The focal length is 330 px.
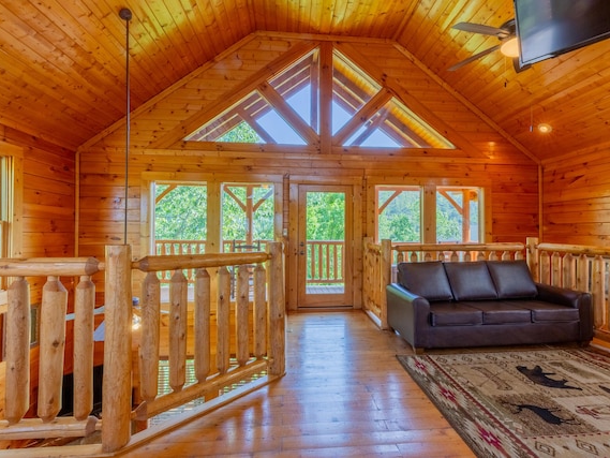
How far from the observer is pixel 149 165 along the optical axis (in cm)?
501

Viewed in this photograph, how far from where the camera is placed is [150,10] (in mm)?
3610

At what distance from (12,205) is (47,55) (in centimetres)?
175

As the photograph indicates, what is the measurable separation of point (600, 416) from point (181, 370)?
259cm

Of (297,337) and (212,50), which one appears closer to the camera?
(297,337)

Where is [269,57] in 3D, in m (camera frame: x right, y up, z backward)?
(-0.54, 2.66, -5.17)

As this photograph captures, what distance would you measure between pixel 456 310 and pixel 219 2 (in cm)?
444

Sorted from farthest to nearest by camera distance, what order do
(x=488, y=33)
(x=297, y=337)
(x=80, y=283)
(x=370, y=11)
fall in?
(x=370, y=11)
(x=297, y=337)
(x=488, y=33)
(x=80, y=283)

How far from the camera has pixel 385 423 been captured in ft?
6.58

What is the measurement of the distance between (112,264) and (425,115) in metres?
5.01

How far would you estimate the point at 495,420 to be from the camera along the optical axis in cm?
196

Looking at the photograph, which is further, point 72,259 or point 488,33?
point 488,33

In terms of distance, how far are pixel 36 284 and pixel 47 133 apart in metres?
1.93

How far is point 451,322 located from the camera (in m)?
3.08

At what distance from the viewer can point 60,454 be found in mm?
1766

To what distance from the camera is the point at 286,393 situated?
2404 millimetres

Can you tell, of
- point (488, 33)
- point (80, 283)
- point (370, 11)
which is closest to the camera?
point (80, 283)

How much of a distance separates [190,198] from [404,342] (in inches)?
165

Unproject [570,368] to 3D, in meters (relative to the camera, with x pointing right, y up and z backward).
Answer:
(2.22, -1.16, -2.67)

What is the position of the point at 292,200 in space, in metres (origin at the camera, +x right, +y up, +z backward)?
(-0.19, 0.44, -5.11)

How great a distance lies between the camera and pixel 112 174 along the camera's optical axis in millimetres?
4999

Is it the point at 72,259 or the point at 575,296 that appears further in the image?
the point at 575,296

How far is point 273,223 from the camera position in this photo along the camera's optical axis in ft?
16.9
